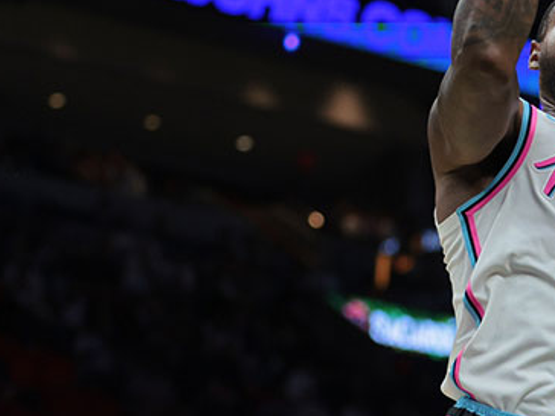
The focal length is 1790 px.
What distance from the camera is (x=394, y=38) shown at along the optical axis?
62.9 ft

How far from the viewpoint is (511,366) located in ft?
11.7

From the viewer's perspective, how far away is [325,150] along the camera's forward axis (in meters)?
23.4

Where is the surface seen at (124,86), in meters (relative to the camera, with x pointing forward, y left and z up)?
(21.34, 1.77, 1.43)

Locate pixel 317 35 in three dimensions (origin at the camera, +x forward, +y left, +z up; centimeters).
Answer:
(1888, -42, 180)

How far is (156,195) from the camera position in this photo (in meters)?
22.3

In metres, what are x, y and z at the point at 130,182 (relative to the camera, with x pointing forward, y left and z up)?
(20.63, 1.64, 0.30)

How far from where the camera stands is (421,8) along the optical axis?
19.1m

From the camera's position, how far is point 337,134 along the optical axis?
75.1 ft

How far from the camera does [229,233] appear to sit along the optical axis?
20.0 metres

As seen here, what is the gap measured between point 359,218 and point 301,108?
1684mm

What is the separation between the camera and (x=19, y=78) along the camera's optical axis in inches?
825

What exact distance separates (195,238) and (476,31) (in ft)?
54.2

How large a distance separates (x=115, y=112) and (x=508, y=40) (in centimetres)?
1893

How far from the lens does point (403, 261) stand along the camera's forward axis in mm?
20557

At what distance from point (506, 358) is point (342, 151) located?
19846 mm
